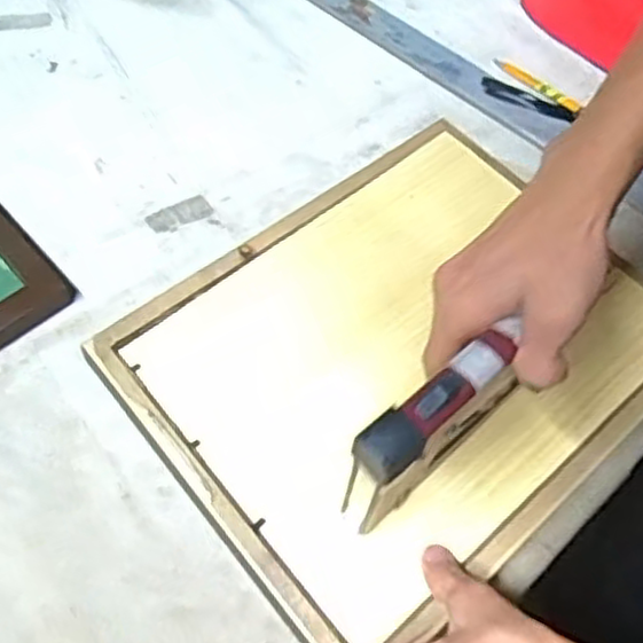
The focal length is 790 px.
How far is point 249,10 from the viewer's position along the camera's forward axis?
0.71 meters

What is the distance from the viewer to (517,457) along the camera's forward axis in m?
0.49

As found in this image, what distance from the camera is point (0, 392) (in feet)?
1.61

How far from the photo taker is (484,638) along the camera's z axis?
0.37m

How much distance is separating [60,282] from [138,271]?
0.181 ft

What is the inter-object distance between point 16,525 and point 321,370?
0.658 ft

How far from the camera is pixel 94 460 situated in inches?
18.86

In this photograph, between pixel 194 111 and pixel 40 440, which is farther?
pixel 194 111

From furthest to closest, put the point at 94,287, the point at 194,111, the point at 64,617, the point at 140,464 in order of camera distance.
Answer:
1. the point at 194,111
2. the point at 94,287
3. the point at 140,464
4. the point at 64,617

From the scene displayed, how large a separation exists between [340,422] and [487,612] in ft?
0.49

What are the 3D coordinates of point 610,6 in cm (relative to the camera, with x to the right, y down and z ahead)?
(27.0, -29.5, 71.9)

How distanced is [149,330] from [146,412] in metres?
0.06

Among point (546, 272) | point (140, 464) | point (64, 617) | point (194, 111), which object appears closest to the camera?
point (546, 272)

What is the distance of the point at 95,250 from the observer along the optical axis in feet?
1.81

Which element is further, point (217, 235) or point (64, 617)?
point (217, 235)

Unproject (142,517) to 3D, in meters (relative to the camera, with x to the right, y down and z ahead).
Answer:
(-0.104, 0.112, 0.466)

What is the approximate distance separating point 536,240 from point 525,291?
26mm

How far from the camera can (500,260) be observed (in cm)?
37.8

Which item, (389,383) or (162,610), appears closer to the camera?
(162,610)

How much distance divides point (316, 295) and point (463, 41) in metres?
0.32

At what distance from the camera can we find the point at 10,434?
1.574 ft

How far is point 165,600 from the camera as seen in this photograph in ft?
1.46

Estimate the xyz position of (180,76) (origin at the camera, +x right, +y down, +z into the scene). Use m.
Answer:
(-0.121, -0.211, 0.653)
